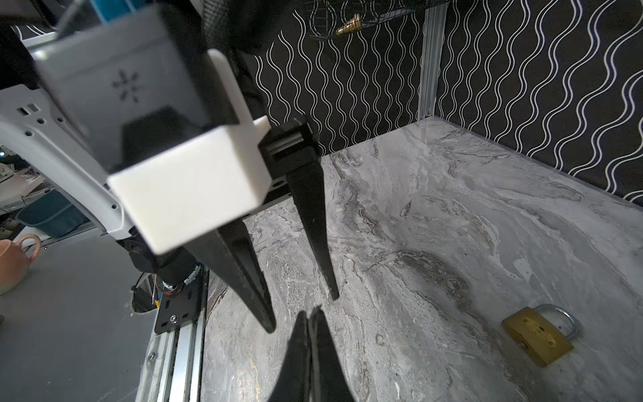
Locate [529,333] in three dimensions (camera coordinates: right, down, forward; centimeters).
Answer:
(25.5, 15.0, 26.0)

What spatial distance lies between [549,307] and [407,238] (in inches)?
7.32

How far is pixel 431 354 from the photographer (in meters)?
0.278

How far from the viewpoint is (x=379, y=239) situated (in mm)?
417

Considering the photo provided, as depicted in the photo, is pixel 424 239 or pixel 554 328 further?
pixel 424 239

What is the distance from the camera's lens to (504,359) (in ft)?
0.858

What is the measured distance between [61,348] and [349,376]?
493 millimetres

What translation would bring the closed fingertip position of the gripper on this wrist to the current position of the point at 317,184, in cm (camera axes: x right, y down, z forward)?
(0.6, -5.6, 3.5)

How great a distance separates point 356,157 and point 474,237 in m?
0.339

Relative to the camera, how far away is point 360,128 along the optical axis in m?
0.743

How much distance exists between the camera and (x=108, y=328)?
15.72 inches

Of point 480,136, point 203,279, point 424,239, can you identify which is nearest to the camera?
point 424,239

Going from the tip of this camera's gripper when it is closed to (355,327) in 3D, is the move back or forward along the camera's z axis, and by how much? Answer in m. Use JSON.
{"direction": "forward", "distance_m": 0.224}

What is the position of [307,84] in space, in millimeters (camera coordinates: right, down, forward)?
(-7, -284, 619)

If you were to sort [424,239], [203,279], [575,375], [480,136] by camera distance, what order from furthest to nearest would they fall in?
[480,136] > [203,279] > [424,239] > [575,375]

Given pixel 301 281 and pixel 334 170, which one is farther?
pixel 334 170

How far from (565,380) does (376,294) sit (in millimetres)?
205

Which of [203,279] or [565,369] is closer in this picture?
[565,369]

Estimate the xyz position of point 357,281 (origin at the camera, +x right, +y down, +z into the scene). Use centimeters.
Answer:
(7.8, 13.2, 36.7)

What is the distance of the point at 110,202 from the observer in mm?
308

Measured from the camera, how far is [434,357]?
0.275 metres

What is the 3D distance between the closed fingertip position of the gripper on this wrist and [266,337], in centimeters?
28.9

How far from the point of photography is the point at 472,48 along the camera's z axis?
22.38 inches

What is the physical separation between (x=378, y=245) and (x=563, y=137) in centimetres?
43.5

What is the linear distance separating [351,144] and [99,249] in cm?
75.9

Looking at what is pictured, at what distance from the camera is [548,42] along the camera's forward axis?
433 millimetres

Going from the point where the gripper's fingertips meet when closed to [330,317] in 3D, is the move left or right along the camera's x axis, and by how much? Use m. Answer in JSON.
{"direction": "right", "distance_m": 0.032}
